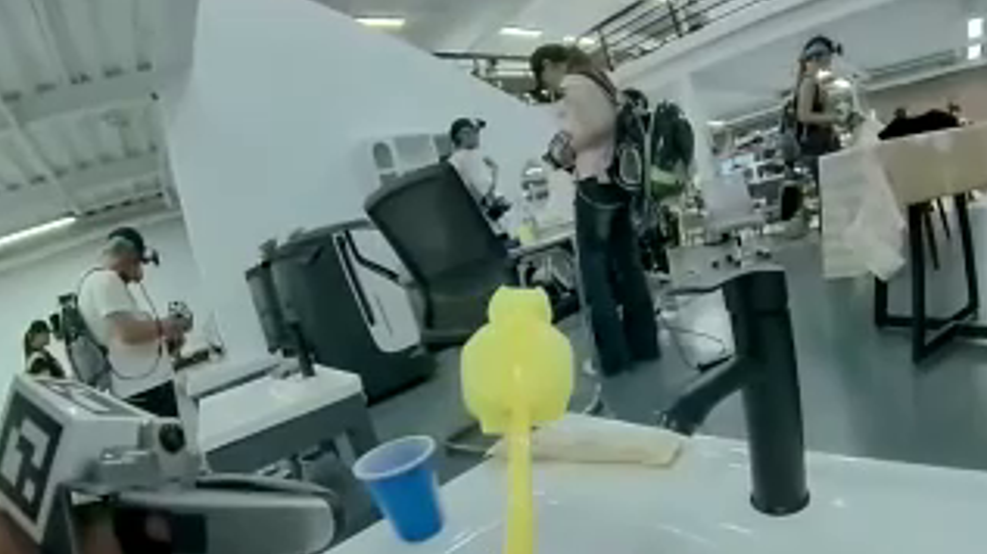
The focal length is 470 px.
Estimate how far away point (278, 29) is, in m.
3.002
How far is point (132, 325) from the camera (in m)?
1.677
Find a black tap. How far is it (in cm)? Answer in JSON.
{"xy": [758, 371], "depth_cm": 28.5}
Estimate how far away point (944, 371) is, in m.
1.278
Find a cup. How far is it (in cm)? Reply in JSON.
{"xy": [400, 471], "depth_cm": 38.2}
